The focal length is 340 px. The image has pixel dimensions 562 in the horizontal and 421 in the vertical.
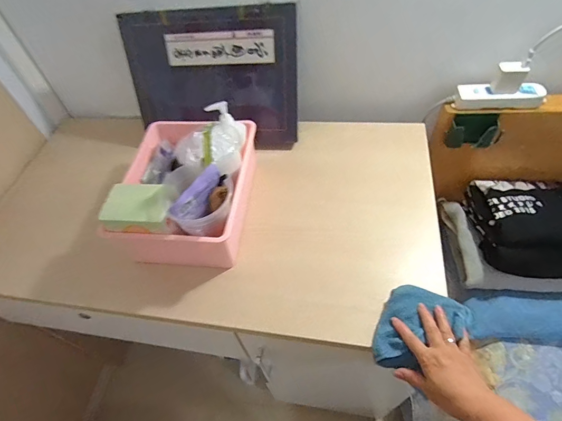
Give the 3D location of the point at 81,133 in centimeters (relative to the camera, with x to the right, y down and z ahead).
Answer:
(-61.9, -23.9, 103.7)

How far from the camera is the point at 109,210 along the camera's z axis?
551 millimetres

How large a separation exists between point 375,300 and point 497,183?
0.524m

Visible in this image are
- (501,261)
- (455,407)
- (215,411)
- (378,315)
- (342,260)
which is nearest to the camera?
(455,407)

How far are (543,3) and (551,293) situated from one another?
0.613 metres

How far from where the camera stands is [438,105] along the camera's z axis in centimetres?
84.0

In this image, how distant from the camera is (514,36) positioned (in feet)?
2.464

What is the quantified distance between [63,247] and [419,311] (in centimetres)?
69.2

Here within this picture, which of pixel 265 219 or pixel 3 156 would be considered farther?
pixel 3 156

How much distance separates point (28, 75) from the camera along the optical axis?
883mm

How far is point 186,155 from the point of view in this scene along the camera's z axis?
62.4cm

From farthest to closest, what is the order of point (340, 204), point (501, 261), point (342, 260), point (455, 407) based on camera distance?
point (501, 261), point (340, 204), point (342, 260), point (455, 407)

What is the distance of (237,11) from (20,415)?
1290 mm

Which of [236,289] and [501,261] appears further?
[501,261]

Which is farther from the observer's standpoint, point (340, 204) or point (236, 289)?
point (340, 204)

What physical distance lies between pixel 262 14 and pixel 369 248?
50.5cm

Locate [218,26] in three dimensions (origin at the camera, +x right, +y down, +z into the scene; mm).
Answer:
(-131, -379, 715)

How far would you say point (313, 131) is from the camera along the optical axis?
861mm

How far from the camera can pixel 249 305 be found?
60.3cm

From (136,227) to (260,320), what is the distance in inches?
10.41

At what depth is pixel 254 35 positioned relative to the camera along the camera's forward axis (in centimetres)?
71.3

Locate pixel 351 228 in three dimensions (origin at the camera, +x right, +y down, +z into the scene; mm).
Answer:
(143, 37, 705)

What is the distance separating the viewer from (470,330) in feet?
2.785
